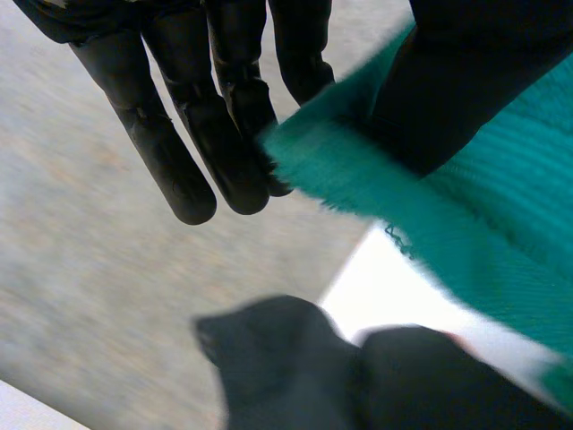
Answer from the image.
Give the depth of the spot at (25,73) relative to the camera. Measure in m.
0.480
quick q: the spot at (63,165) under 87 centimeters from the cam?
Yes.
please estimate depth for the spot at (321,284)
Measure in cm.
61.0
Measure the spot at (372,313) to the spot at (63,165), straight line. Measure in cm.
47.2
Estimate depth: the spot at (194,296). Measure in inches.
21.8
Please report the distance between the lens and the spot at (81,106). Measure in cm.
50.1
